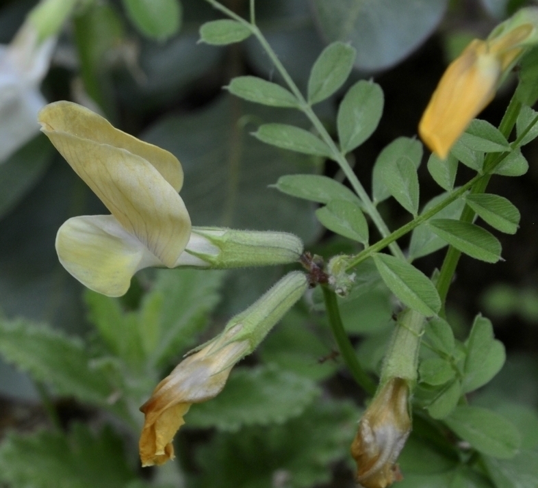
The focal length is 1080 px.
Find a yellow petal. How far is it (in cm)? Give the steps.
Position in the image: (124, 186)
Opposite edges: (44, 108), (184, 246)
Span in the image = √((184 − 44)² + (246 − 108)²) = 197 px
Actual span ≈ 2.0 cm
Distance from the camera = focal length × actual span / span in the image = 1080 × 2.0 / 197 = 11.0 cm
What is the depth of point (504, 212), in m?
0.112
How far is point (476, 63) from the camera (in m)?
0.098
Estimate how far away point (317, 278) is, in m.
0.116
